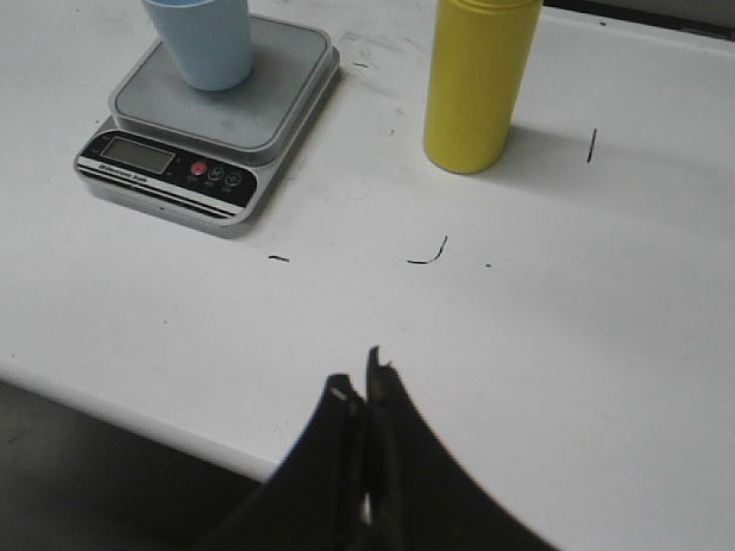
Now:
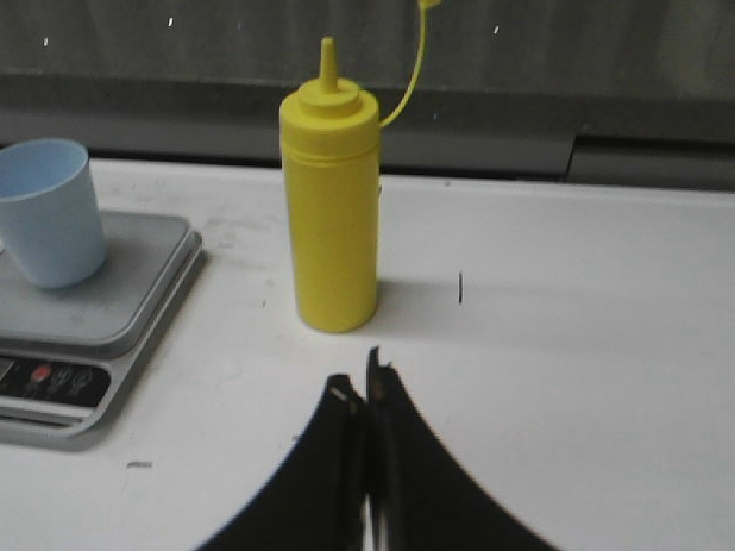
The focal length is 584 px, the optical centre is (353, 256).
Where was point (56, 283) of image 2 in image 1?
[209, 87]
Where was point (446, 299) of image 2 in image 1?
[576, 155]
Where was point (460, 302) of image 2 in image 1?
[589, 161]
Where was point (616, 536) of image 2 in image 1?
[679, 398]
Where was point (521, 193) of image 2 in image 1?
[683, 45]
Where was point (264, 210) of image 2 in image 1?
[401, 29]
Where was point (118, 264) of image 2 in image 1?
[263, 74]
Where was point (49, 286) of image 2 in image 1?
[203, 88]
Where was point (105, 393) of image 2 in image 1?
[252, 195]
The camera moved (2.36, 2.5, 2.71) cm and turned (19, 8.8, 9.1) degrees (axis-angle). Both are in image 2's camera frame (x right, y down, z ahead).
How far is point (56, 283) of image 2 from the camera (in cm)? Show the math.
Same point in image 1: (209, 87)
Lens distortion: small
Corrected for the turn = (209, 87) rotated by (-19, -8.8, -9.1) degrees = (105, 314)
Disparity in x = 105 - 56 = 49 px
Pixels from centre = 105 - 353 = -248 px
Depth = (focal length × move right - pixels from centre × move ahead) / disparity = (584 × 2.36 - (-248) × 2.71) / 49 = (1378.24 - (-672.08)) / 49 = 2050.32 / 49 = 41.8 cm
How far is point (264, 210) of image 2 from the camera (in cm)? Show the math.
Same point in image 1: (401, 29)
Lens distortion: small
Corrected for the turn = (401, 29) rotated by (-19, -8.8, -9.1) degrees = (291, 235)
Disparity in x = 291 - 264 = 27 px
Pixels from centre = 291 - 353 = -62 px
Depth = (focal length × move right - pixels from centre × move ahead) / disparity = (584 × 2.36 - (-62) × 2.71) / 27 = (1378.24 - (-168.02)) / 27 = 1546.26 / 27 = 57.3 cm
